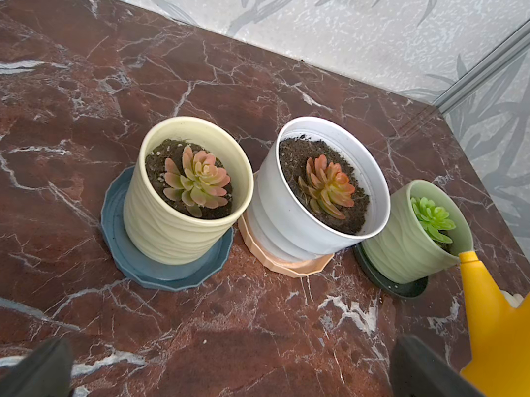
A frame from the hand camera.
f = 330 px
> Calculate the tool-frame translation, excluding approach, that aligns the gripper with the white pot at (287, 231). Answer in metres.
right by 0.056 and down by 0.103
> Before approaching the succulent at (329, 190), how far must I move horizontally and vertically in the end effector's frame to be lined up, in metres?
right by 0.102 and down by 0.080
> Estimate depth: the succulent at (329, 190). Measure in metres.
0.330
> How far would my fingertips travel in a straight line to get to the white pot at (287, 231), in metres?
0.224
